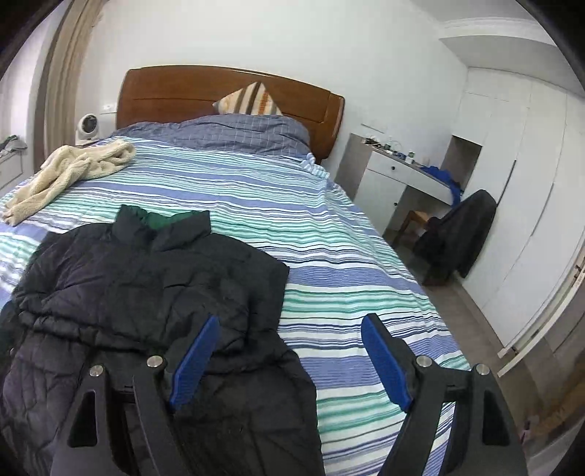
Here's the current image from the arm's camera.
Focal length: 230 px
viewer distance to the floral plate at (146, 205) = No floral plate in view.
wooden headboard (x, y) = (175, 96)
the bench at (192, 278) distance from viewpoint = No bench in this image.
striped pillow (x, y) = (252, 98)
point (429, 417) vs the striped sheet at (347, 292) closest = Point (429, 417).
